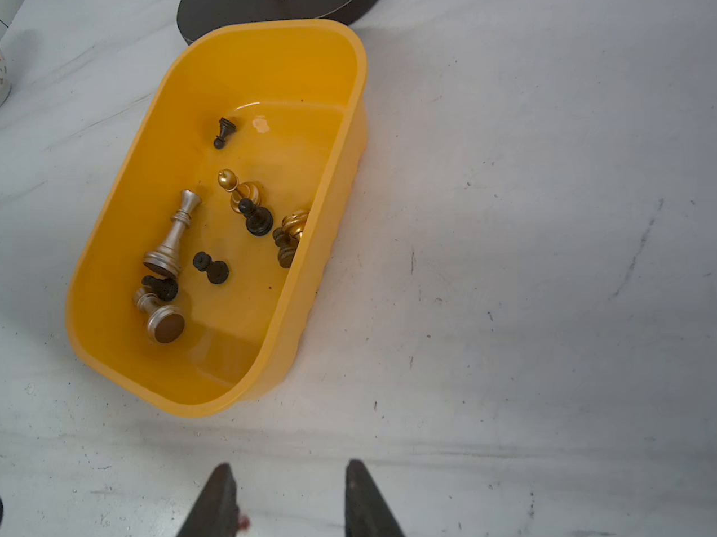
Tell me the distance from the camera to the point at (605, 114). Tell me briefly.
25.8cm or so.
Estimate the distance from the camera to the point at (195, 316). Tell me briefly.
Roughly 27.0cm from the viewpoint.
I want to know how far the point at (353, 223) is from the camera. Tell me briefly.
Roughly 27.0cm.
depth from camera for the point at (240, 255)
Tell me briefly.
Around 27.8cm.
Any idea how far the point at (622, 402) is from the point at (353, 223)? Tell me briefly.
Straight line: 16.8cm.
